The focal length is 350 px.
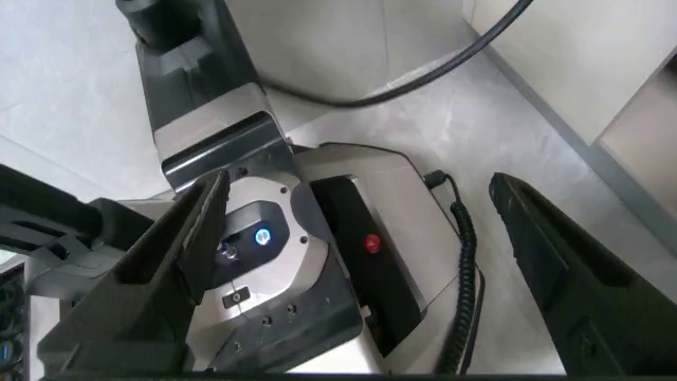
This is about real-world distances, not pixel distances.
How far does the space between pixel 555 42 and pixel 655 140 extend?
25.8 cm

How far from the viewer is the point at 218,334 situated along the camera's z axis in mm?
334

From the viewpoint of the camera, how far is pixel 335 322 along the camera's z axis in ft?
1.027

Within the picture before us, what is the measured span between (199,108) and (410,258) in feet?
1.224

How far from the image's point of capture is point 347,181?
1.930 ft

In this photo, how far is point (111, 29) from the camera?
538 millimetres

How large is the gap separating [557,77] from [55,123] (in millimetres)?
938

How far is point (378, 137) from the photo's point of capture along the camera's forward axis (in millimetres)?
917

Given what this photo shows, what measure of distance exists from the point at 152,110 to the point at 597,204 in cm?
87.1

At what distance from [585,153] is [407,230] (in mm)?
488

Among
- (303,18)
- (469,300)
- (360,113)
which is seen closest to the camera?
(469,300)

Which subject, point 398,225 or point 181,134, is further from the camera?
point 398,225

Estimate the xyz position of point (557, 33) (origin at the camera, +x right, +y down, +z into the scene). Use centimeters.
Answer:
(38.4, -26.9, 59.2)

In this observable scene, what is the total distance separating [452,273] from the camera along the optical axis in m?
0.522

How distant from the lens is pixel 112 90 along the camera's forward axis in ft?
2.040

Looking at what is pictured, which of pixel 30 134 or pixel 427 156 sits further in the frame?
pixel 427 156

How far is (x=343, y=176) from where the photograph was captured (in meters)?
0.585

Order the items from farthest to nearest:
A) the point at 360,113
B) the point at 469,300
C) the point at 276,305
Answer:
the point at 360,113 > the point at 469,300 > the point at 276,305

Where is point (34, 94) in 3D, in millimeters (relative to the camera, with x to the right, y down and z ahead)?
(-509, -158, 577)

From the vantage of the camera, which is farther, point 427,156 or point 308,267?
point 427,156

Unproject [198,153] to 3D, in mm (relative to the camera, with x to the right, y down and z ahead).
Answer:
(-159, -40, 396)

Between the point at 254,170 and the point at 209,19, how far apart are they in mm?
234

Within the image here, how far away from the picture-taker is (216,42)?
45.4 centimetres
